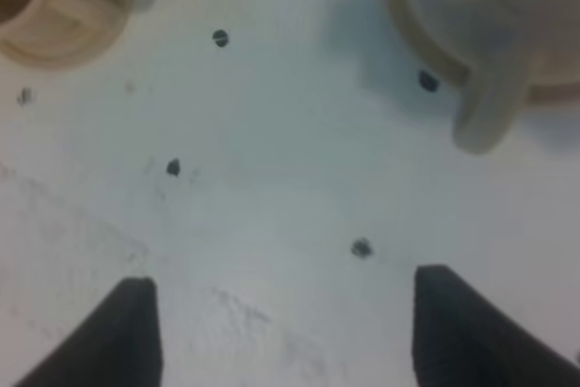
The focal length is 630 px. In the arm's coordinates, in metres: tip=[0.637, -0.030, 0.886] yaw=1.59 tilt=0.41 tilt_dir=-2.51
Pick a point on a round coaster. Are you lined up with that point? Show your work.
Round coaster: pixel (83, 45)
Going straight down, the gripper lands at: (334, 195)
Offset right in the image ≈ -0.101 m
Offset up in the image ≈ 0.058 m
Image right, in the arm's axes = (cos(yaw), sin(yaw)) = (cos(1.59), sin(1.59)) = (-0.019, 1.000)
Image up, in the arm's axes = (-sin(yaw), cos(yaw)) = (-1.000, -0.019)
Move = offset right × image right + offset up × image up = -0.101 × (-0.019, 1.000) + 0.058 × (-1.000, -0.019) = (-0.056, -0.102) m
New position = tip + move = (0.637, -0.030) + (-0.056, -0.102) = (0.581, -0.132) m
Distance to move = √((-0.056)² + (-0.102)²) = 0.116 m
Lined up (within 0.02 m)? 0.116 ≥ 0.02, so no
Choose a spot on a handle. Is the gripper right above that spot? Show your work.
Handle: pixel (91, 10)
Going straight down, the gripper lands at: (334, 195)
Offset right in the image ≈ -0.090 m
Offset up in the image ≈ 0.070 m
Image right, in the arm's axes = (cos(yaw), sin(yaw)) = (cos(1.59), sin(1.59)) = (-0.019, 1.000)
Image up, in the arm's axes = (-sin(yaw), cos(yaw)) = (-1.000, -0.019)
Move = offset right × image right + offset up × image up = -0.090 × (-0.019, 1.000) + 0.070 × (-1.000, -0.019) = (-0.068, -0.091) m
New position = tip + move = (0.637, -0.030) + (-0.068, -0.091) = (0.569, -0.121) m
Distance to move = √((-0.068)² + (-0.091)²) = 0.114 m
Lined up (within 0.02 m)? 0.114 ≥ 0.02, so no
